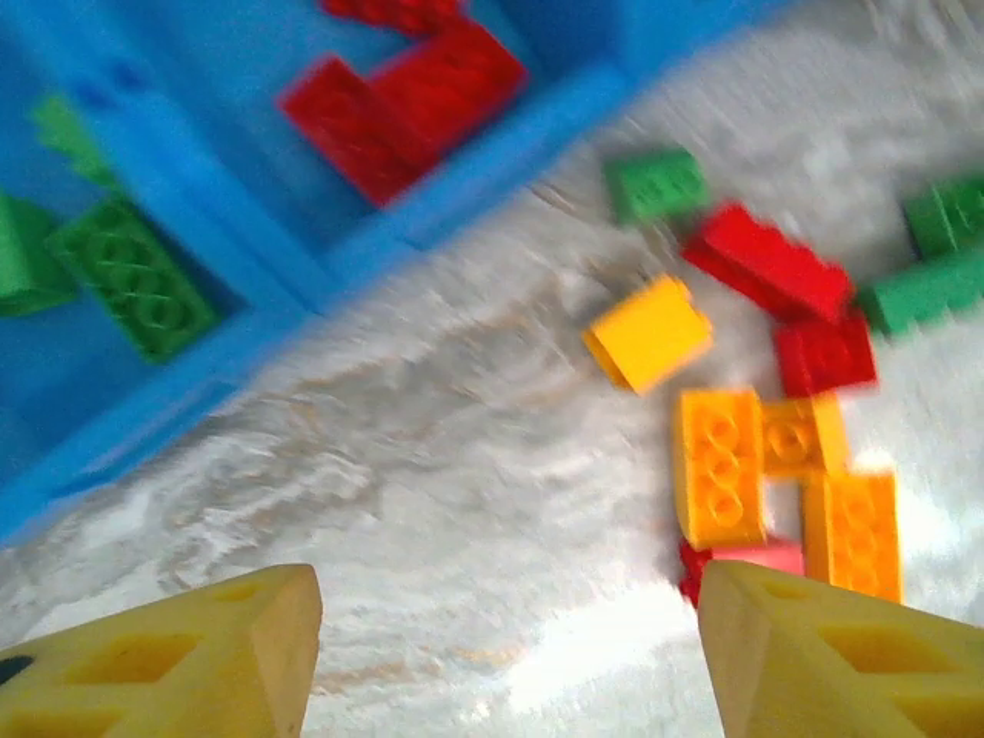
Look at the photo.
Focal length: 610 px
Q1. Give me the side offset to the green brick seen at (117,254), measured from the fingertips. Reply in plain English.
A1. It comes to 15.8 centimetres left.

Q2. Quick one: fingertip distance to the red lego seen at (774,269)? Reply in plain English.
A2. 20.3 centimetres, roughly.

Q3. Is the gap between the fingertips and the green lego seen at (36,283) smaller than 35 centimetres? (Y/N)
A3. Y

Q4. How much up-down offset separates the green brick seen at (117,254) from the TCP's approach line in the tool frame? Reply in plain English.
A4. 1.0 centimetres up relative to the gripper axis.

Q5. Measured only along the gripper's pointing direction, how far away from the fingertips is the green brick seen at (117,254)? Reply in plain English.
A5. Around 16.8 centimetres forward.

